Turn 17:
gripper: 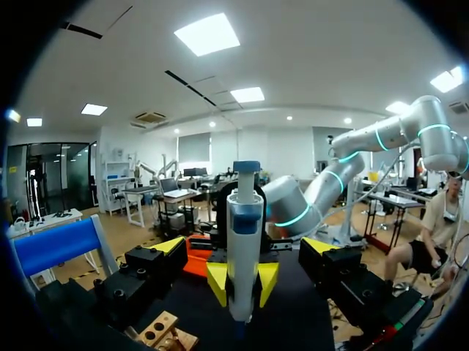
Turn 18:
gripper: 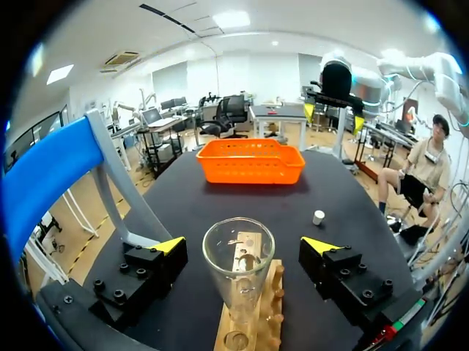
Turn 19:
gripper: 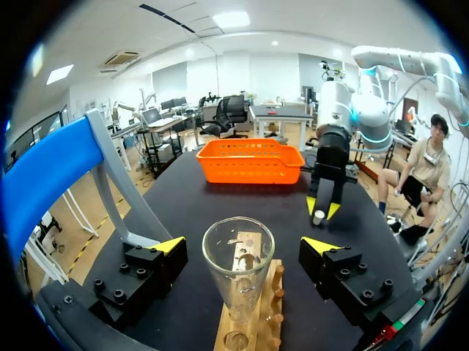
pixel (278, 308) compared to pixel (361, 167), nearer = Pixel (278, 308)
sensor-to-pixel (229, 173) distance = 42 centimetres
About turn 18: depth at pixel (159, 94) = 465 centimetres
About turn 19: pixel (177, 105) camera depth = 473 centimetres
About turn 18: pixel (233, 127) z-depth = 284 centimetres
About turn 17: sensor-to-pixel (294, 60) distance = 158 centimetres
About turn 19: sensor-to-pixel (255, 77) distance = 413 centimetres
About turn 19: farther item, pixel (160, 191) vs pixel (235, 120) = Pixel (235, 120)
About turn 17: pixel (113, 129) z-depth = 331 centimetres
